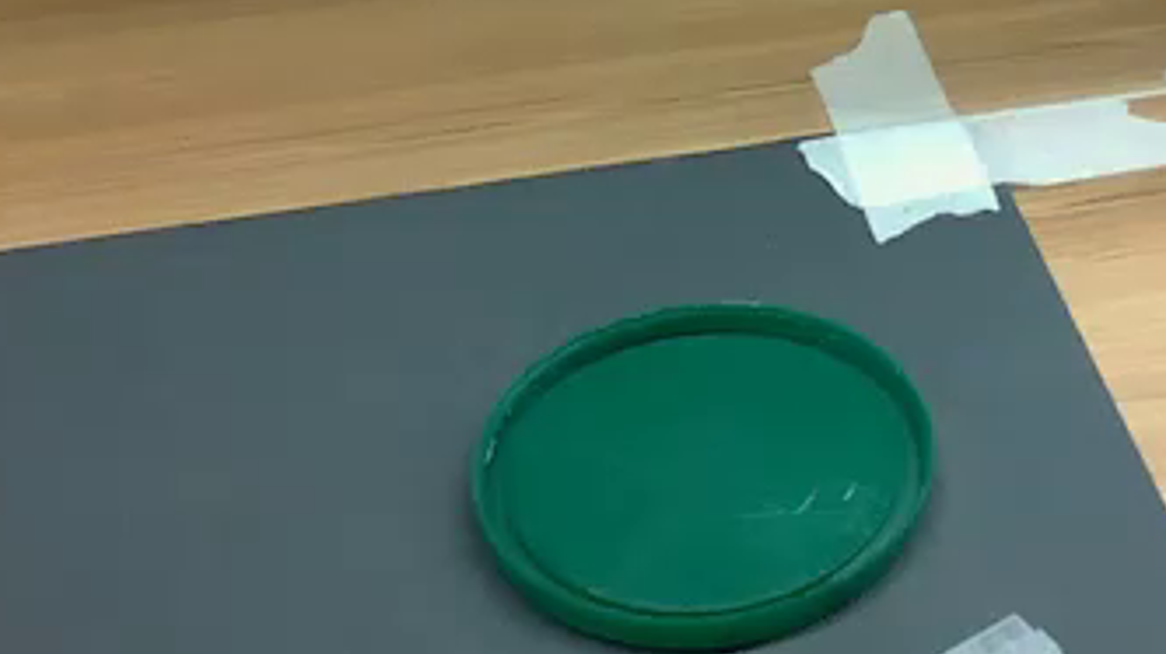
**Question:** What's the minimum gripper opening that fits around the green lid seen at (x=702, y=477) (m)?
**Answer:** 0.084 m

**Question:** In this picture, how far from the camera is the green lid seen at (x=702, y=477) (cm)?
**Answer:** 39.7 cm

